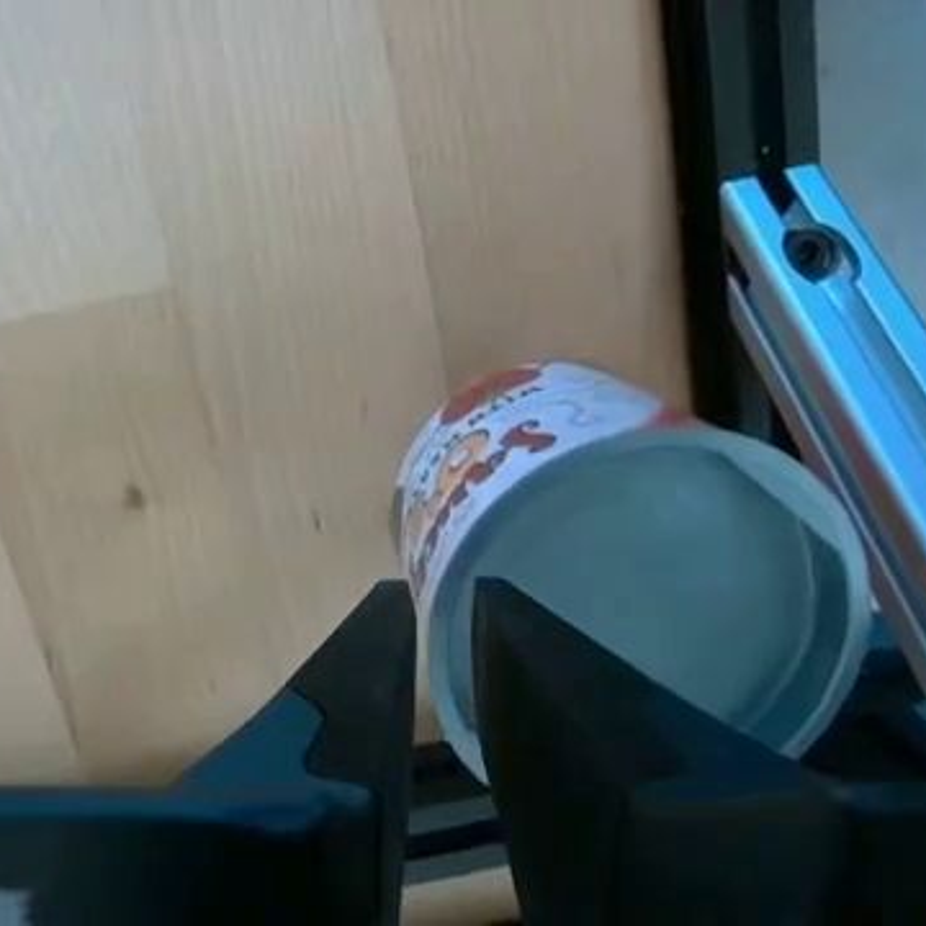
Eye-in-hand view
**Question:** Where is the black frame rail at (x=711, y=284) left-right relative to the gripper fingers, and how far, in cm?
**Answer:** I'd say 5.9 centimetres to the right.

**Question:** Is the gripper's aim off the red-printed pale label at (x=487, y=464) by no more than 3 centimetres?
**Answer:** Yes

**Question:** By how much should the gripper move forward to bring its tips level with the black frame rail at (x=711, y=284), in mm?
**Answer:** Roughly 68 millimetres.

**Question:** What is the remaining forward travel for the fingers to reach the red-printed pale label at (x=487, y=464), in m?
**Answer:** 0.019 metres forward.

